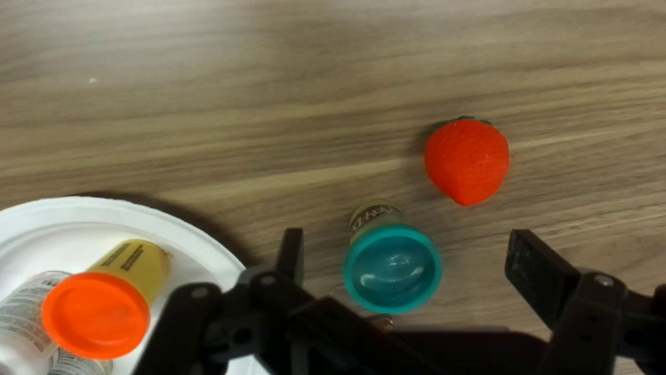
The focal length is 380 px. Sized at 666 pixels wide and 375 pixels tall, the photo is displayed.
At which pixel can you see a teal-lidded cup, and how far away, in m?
[393,269], 0.200 m

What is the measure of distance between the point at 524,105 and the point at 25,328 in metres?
0.305

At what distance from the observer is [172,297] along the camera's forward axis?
0.344 ft

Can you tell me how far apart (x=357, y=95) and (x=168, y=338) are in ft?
0.541

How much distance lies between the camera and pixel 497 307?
0.274 meters

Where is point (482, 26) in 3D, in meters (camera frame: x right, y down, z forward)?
(0.081, -0.089, 0.208)

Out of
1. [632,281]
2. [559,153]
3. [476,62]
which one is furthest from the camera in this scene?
[632,281]

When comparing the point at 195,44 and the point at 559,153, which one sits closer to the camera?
the point at 195,44

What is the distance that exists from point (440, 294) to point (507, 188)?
8.7 cm

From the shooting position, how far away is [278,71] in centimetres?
21.2

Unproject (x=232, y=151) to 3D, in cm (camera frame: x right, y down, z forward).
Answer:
(-6.1, -2.2, 22.7)

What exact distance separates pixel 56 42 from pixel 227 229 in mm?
137

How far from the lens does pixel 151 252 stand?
235 millimetres

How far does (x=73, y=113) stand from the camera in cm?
21.6

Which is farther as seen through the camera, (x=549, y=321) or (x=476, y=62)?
(x=476, y=62)

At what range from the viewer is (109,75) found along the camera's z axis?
8.24 inches

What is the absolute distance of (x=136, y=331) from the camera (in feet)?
0.659

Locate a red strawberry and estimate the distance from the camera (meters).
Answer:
(466,161), 0.190 meters

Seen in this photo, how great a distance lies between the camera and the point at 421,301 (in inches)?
8.00
